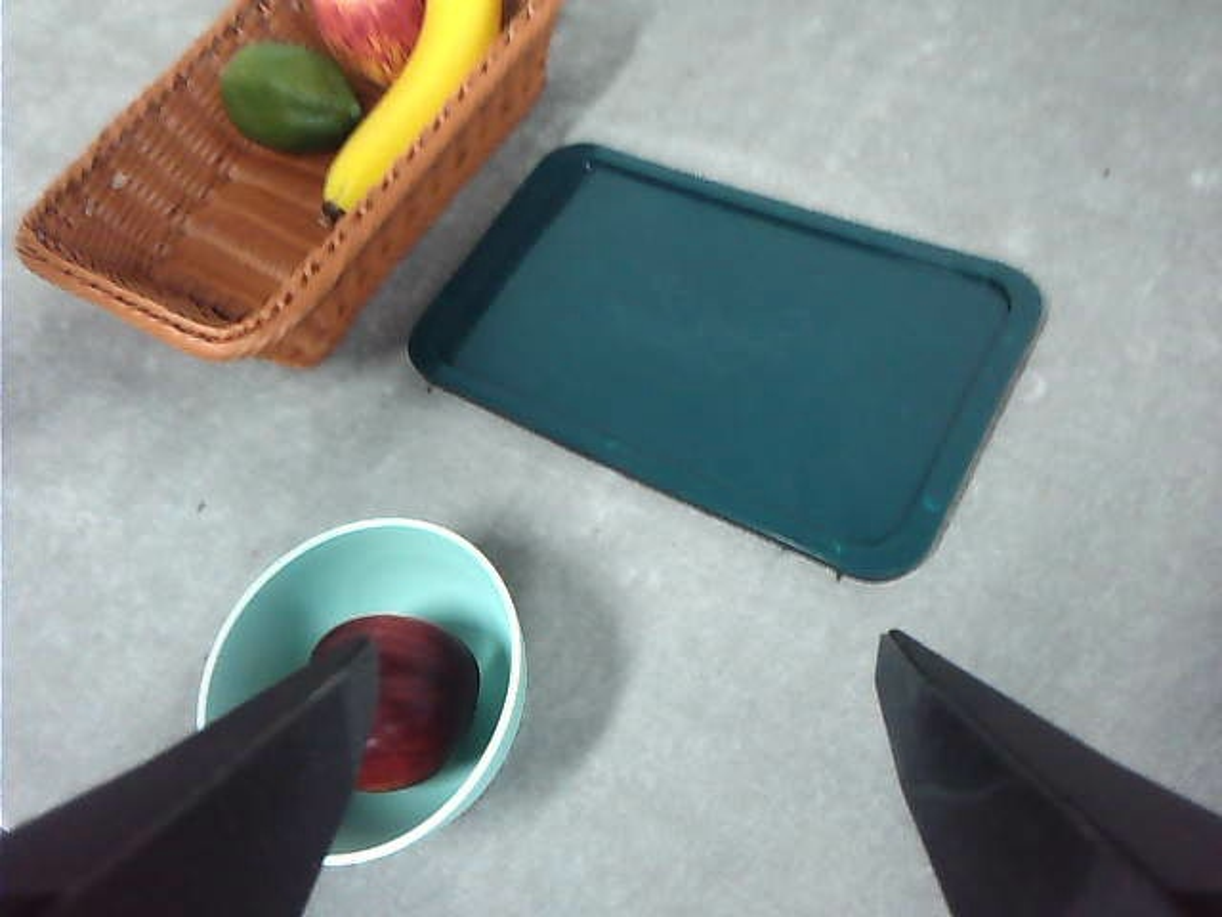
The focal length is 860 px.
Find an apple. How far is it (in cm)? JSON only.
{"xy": [426, 667], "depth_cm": 31.1}
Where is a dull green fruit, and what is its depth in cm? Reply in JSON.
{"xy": [287, 94], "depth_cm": 46.1}
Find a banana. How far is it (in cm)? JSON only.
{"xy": [461, 29], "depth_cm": 44.9}
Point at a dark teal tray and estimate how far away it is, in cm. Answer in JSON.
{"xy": [799, 371], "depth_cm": 38.5}
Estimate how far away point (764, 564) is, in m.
0.351
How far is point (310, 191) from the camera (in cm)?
49.2
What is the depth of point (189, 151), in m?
0.495
